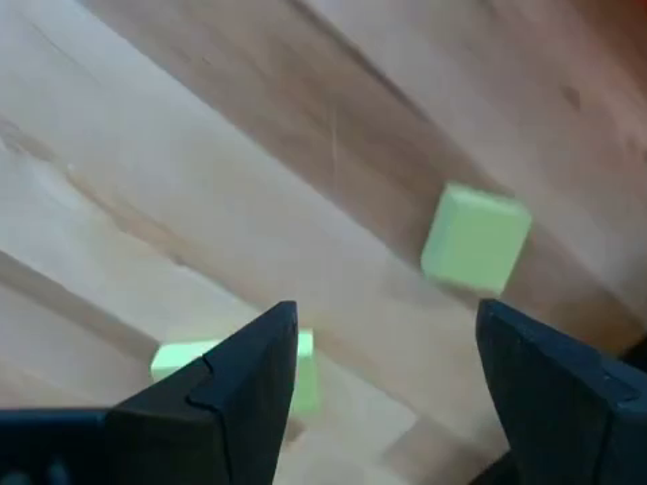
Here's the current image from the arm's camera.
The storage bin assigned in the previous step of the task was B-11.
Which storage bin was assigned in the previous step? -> The assigned storage bin was B-11.
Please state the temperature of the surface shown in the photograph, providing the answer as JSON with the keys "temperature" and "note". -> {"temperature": null, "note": "The temperature of the surface cannot be determined from a photograph."}
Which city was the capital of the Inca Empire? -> Cusco
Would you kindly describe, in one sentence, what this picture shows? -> The picture shows two light green blocks on a wood-grained surface, one of them partly hidden behind a dark gripper finger, with a second dark finger at the lower right.
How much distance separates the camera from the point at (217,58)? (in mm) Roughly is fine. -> 139 millimetres.
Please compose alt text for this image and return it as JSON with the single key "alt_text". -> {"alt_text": "View past two dark gripper fingers toward light green blocks resting on a wooden surface with diagonal grain."}
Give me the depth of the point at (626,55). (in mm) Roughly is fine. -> 138 millimetres.
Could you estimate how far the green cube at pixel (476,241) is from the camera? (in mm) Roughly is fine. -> 163 millimetres.
